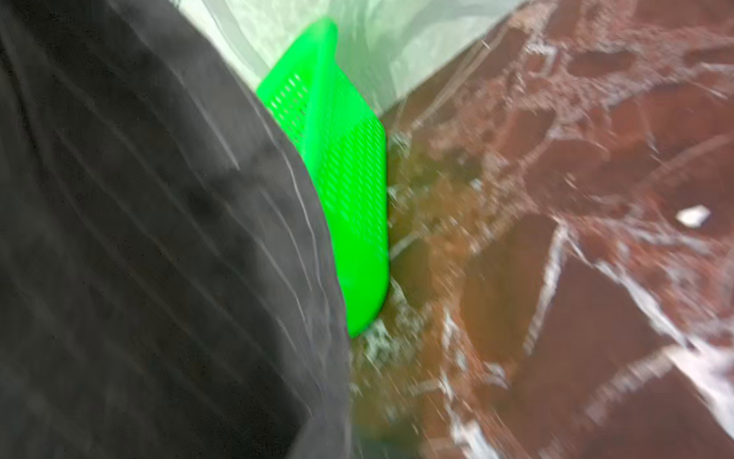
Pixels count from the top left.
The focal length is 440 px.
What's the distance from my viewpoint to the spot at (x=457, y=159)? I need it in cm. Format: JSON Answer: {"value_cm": 31.0}
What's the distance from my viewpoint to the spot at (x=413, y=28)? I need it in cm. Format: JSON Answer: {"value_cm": 42.8}
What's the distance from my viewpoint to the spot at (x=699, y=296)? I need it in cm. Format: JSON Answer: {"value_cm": 17.5}
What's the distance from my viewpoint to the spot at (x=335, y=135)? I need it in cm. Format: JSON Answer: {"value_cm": 29.8}
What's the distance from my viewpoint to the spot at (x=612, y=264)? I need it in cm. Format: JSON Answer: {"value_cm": 20.2}
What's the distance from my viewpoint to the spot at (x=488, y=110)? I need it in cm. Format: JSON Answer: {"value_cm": 30.9}
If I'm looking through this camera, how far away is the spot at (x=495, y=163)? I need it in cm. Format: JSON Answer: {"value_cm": 28.1}
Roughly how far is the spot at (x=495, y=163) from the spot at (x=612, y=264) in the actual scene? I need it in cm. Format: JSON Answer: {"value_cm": 9.6}
